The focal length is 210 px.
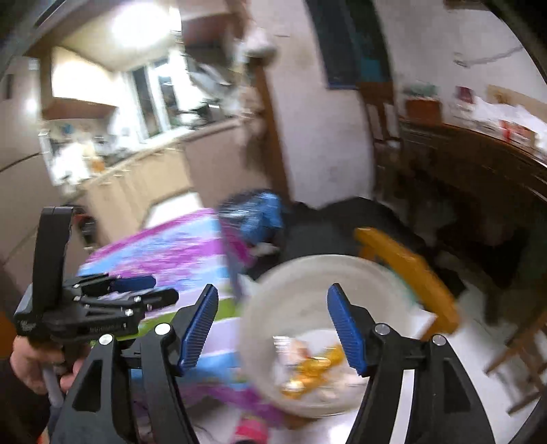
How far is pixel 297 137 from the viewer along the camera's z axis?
1.099m

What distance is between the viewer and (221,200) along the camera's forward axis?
1421mm

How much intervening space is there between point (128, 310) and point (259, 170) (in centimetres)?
138.6

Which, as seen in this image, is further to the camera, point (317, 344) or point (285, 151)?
point (285, 151)

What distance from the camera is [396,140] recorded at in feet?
4.168

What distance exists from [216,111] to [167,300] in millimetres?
1637

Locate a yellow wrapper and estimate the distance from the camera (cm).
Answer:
(314,369), 30.4 cm

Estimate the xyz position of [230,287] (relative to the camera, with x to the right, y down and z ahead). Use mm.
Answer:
(-76, 96, 360)

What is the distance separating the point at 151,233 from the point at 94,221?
103.1 centimetres

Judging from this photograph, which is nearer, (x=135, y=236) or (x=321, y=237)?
(x=135, y=236)

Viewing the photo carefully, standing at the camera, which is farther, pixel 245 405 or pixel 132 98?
pixel 132 98

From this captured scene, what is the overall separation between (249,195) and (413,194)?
1025 millimetres

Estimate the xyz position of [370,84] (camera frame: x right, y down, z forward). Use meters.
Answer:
(0.649, -0.992, 1.033)

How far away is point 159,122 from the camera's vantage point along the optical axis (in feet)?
8.365

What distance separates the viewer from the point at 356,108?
3.681ft

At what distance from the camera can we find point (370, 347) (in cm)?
6.6

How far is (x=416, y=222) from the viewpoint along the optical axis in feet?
3.801

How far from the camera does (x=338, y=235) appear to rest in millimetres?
952
